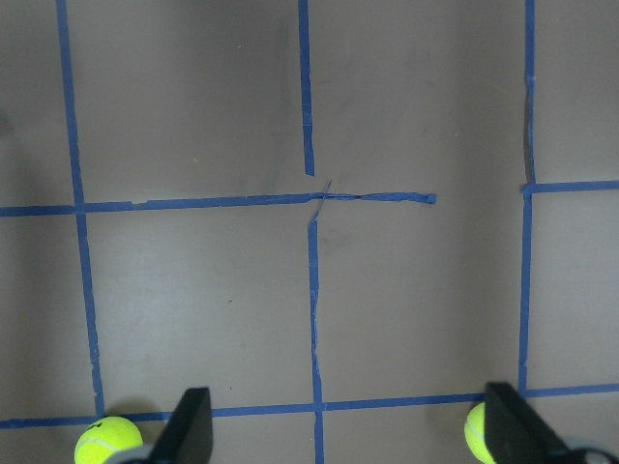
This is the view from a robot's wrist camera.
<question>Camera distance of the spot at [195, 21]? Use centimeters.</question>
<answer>The camera is 45.4 cm from the spot at [195, 21].</answer>
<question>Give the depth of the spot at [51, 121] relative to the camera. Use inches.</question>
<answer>18.1 in, roughly.</answer>
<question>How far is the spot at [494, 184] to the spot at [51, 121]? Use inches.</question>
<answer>They're about 18.5 in apart.</answer>
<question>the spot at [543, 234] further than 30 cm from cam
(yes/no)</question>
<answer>yes</answer>
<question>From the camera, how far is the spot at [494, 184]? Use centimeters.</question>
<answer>Roughly 48.7 cm.</answer>
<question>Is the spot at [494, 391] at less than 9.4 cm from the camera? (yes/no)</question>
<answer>no</answer>
